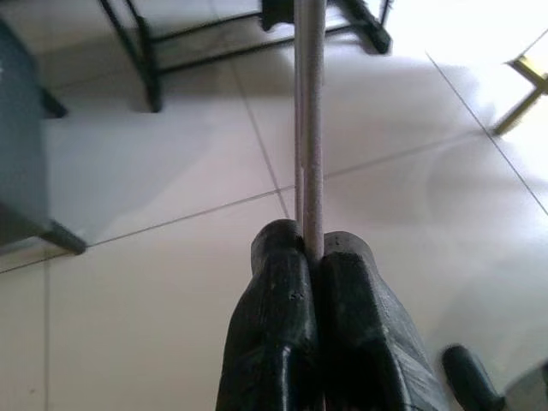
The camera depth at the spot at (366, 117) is 0.95 metres.
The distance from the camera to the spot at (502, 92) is 0.98 metres.
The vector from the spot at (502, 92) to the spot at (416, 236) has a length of 0.53 metres.
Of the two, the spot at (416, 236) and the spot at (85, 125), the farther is the spot at (85, 125).
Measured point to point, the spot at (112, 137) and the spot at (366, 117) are 0.70 metres apart.
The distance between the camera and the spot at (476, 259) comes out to 0.80 metres.
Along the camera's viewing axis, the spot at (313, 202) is 0.08 metres out.
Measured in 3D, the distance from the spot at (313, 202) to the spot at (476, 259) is 0.87 metres.
